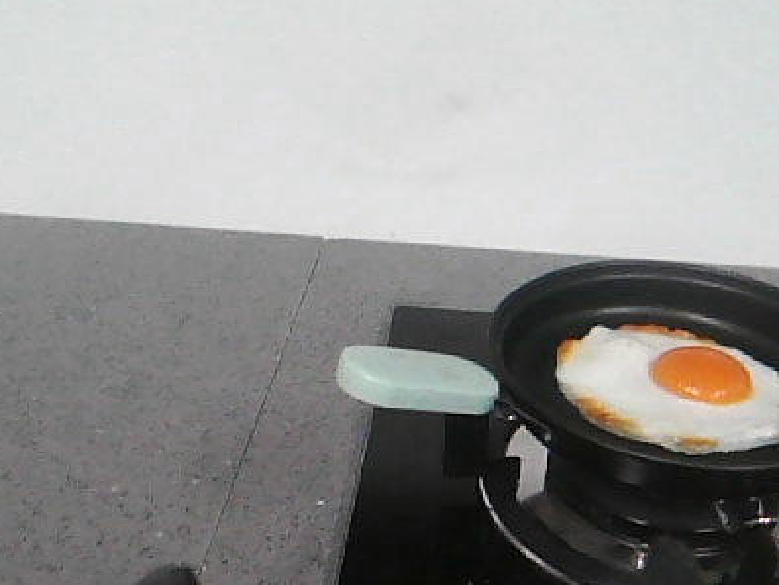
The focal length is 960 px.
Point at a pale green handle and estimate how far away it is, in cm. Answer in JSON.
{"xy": [395, 377], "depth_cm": 33.4}
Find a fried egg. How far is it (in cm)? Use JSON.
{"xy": [670, 387], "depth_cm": 41.1}
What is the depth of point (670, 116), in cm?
63.2
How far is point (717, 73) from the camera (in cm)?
61.4
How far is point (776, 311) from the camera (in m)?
0.453
